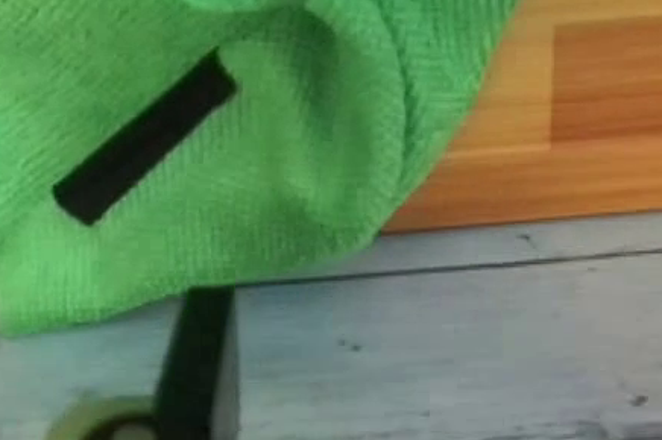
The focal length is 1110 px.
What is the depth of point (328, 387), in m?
0.230
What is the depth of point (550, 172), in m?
0.259
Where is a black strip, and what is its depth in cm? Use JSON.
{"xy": [143, 135], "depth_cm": 22.4}
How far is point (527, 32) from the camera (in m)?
0.239
